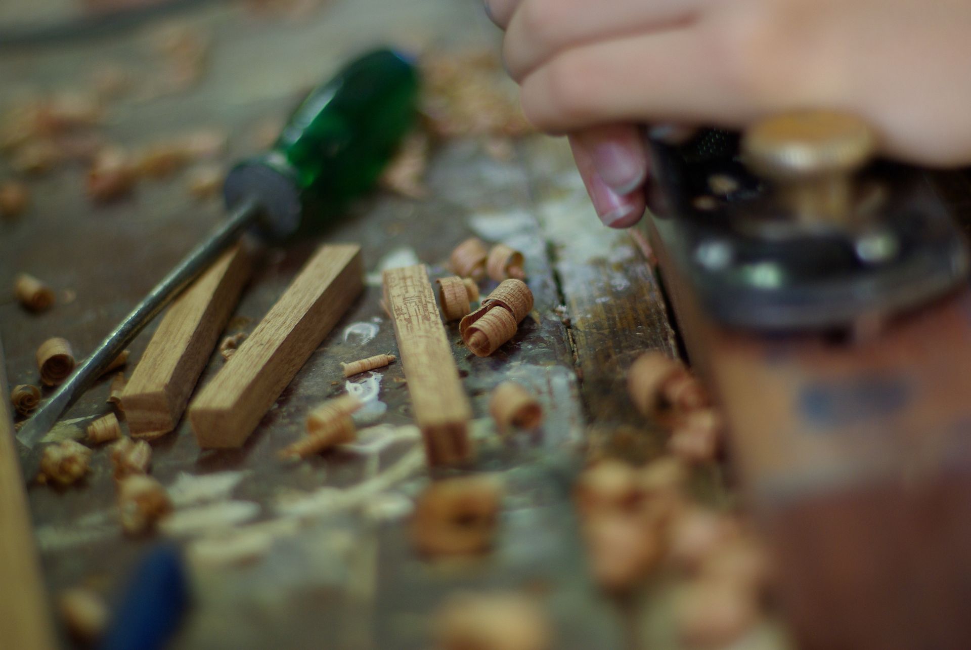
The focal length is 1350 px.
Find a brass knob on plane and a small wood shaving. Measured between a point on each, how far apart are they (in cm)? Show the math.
Brass knob on plane: pixel (811, 160), depth ≈ 29.5 cm
Small wood shaving: pixel (456, 516), depth ≈ 31.5 cm
Offset in the image plane ≈ 11.2 cm
Depth offset = 31.5 - 29.5 = 2.0 cm
Straight-line distance = sqrt(offset in the image plane^2 + depth offset^2) = sqrt(11.2^2 + 2.0^2) = 11.4 cm
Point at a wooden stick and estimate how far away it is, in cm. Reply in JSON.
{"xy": [278, 347], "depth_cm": 36.7}
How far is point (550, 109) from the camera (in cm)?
37.1
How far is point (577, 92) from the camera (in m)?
0.36
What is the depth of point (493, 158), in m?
0.51
